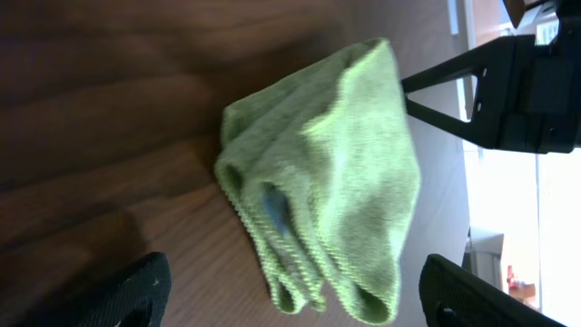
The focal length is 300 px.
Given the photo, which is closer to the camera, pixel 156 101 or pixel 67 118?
pixel 67 118

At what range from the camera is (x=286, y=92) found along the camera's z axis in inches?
5.65

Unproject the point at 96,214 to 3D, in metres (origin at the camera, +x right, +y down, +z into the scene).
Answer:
(-0.061, 0.016, 0.090)

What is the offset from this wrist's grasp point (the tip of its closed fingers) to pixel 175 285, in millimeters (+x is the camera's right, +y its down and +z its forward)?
(-44, 13, 16)

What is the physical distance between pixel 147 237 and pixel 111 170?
0.087ft

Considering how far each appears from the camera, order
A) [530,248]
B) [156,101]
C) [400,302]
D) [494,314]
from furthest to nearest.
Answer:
1. [530,248]
2. [400,302]
3. [156,101]
4. [494,314]

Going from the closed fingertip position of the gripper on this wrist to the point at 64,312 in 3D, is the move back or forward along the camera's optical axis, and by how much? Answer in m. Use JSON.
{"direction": "back", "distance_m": 0.037}

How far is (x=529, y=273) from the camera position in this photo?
2.96 m

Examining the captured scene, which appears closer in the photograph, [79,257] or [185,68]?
[79,257]

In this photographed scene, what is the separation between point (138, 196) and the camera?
0.331 feet

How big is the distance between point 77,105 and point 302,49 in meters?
0.13

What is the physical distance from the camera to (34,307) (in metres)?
0.08

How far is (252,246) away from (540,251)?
3713 mm

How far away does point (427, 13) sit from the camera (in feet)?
1.50

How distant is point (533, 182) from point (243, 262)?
344.5 centimetres

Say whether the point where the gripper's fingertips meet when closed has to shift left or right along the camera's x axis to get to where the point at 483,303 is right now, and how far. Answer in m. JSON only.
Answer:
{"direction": "right", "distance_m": 0.043}

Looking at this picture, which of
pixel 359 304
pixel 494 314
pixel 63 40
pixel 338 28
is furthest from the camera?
pixel 338 28

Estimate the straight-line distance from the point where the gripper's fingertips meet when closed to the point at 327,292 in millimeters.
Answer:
118

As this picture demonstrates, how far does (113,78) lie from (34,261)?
0.06m

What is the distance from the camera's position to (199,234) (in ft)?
0.40

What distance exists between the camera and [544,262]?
283.8 cm

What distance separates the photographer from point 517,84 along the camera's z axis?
166mm

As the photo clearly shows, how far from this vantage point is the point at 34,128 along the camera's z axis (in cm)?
7.9

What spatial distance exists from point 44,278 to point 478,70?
0.23 m

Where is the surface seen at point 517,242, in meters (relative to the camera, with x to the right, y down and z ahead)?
(2.283, 0.800, 2.960)

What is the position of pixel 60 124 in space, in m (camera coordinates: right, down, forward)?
(-0.066, -0.011, 0.083)

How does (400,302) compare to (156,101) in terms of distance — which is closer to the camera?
(156,101)
